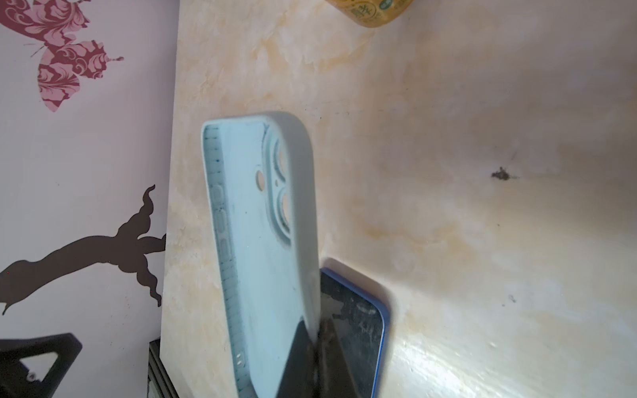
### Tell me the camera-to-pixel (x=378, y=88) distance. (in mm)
189

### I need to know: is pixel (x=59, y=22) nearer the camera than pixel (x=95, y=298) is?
Yes

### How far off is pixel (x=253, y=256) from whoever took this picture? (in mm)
126

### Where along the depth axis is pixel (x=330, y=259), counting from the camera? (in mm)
227

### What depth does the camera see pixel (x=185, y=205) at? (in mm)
455

